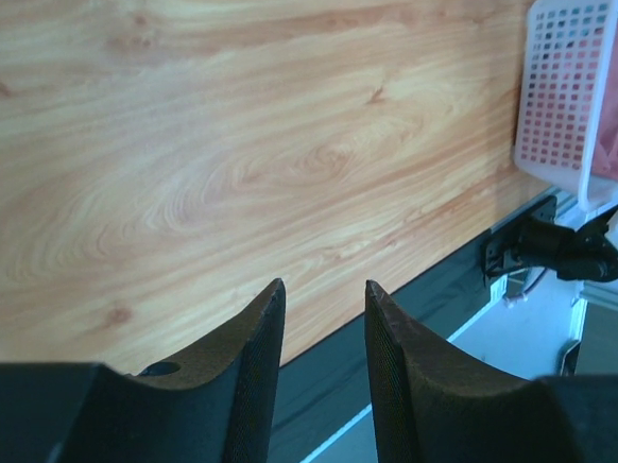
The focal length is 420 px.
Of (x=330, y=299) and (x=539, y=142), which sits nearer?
(x=330, y=299)

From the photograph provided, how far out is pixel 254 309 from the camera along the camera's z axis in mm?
114

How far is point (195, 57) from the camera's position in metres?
0.256

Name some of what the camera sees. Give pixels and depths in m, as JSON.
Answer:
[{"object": "black strip", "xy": [330, 379], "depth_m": 0.409}]

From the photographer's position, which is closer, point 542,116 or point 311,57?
point 311,57

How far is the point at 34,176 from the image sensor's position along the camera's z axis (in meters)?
0.222

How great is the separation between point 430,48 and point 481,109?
0.116 metres

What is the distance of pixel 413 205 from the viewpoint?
16.76 inches

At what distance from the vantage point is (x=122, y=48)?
0.760 ft

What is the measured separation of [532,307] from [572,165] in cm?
33.6

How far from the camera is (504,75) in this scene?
46.9cm

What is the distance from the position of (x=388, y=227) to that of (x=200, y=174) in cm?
20.3

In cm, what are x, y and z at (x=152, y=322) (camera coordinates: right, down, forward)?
(-10.6, 6.2, 28.4)

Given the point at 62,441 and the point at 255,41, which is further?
the point at 255,41

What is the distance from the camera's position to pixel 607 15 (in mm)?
376

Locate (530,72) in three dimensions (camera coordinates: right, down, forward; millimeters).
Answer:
(258, -185, 468)

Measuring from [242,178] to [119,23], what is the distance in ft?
0.384

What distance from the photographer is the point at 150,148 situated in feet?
0.834
